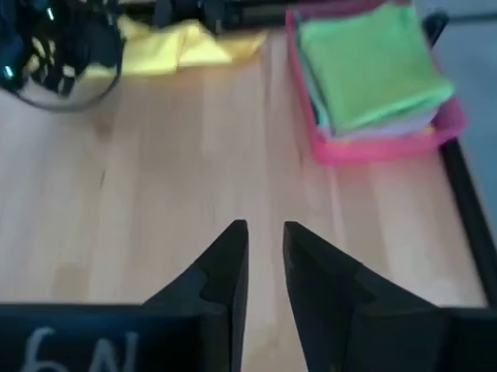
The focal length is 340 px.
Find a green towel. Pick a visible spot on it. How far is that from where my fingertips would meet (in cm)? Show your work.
Where the fingertips would meet: at (261, 241), depth ≈ 10.9 cm
Green towel: at (382, 83), depth ≈ 44.5 cm
Ahead = object depth − fingertip depth = 44.5 − 10.9 = 33.6 cm
Right of the fingertips ≈ 19.4 cm
Down from the fingertips ≈ -15.5 cm
Total distance = √(ahead² + right² + down²) = √(33.6² + 19.4² + (-15.5)²) = 41.8 cm
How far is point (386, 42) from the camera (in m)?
0.475
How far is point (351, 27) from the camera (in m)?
0.496
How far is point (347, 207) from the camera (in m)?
0.441
